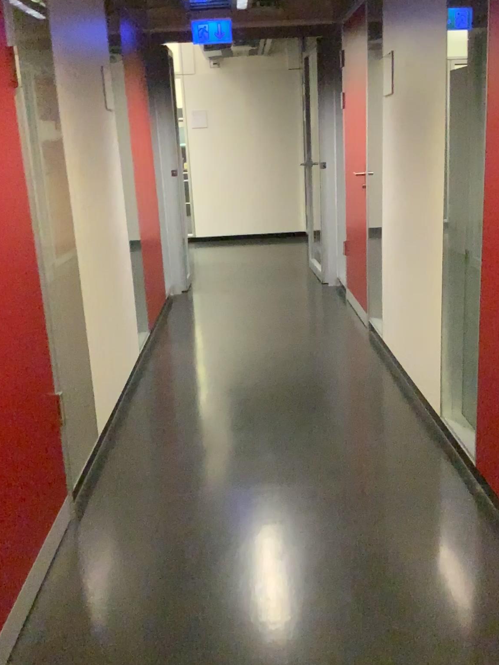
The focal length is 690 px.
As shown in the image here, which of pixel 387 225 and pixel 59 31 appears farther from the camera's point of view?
pixel 387 225

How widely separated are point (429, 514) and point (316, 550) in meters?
0.45

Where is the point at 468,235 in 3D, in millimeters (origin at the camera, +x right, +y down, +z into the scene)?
(858, -380, 2688)

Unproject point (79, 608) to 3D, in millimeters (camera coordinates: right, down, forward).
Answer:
(-496, 804, 2044)

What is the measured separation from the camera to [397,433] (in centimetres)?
307

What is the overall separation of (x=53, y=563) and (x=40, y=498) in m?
0.22

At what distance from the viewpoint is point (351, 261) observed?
4.93m

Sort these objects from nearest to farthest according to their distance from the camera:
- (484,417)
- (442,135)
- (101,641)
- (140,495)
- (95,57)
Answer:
1. (101,641)
2. (484,417)
3. (140,495)
4. (442,135)
5. (95,57)

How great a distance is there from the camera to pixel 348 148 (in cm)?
494

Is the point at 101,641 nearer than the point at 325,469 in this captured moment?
Yes

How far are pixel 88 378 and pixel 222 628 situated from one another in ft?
4.24

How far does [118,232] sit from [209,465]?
1556 mm

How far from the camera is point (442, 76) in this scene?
9.08 feet

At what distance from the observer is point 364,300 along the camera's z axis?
4.71m

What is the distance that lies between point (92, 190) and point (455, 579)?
7.41ft

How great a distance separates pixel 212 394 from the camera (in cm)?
369

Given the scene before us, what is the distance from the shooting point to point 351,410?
3354 millimetres

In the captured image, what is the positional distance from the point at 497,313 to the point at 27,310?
148 centimetres

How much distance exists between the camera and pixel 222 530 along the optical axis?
7.87 ft

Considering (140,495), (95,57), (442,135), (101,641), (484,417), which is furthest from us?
(95,57)

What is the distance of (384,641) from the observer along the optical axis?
6.05ft

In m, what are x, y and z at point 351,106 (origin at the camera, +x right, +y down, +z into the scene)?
(0.72, -1.60, 4.82)

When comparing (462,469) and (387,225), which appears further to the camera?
(387,225)
